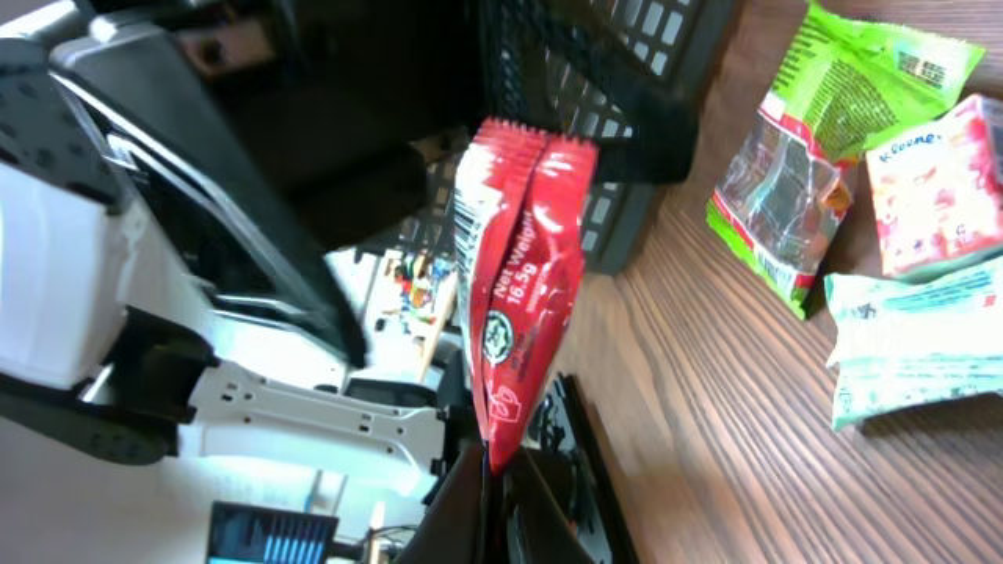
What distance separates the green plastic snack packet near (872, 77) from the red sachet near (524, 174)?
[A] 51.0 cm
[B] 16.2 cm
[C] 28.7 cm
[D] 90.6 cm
C
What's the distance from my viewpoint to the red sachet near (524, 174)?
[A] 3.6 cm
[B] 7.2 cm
B
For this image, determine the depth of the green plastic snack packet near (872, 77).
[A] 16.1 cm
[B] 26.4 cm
B
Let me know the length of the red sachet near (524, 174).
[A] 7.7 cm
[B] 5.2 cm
B
